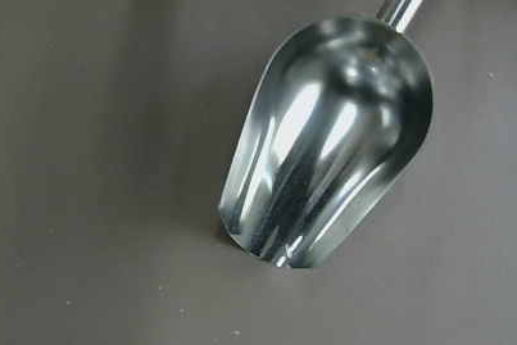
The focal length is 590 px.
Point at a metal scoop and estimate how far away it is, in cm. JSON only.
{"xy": [338, 119], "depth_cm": 34.5}
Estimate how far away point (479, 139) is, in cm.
37.7
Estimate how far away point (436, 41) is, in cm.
37.9
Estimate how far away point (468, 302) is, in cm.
37.2
